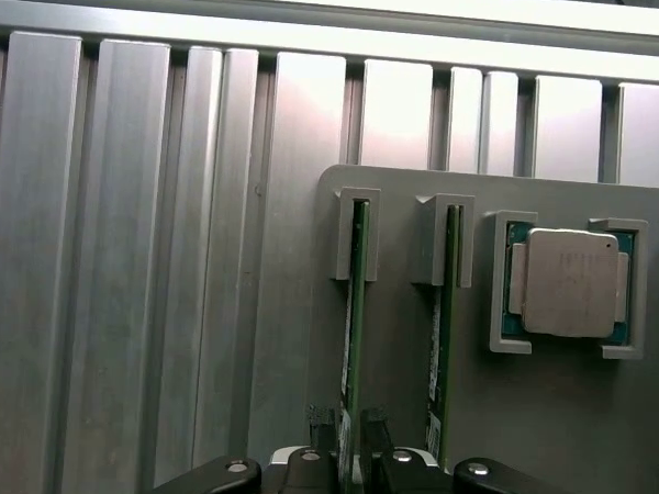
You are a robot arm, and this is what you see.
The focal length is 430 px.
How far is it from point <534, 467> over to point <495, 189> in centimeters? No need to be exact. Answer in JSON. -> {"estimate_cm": 12}
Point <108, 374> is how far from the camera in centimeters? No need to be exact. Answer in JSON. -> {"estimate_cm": 19}
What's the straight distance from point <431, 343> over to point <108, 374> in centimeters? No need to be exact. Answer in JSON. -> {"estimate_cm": 14}
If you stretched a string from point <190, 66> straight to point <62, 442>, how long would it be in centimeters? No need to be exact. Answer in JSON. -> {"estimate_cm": 18}
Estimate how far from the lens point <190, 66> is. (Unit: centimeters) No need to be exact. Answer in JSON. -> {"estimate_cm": 20}
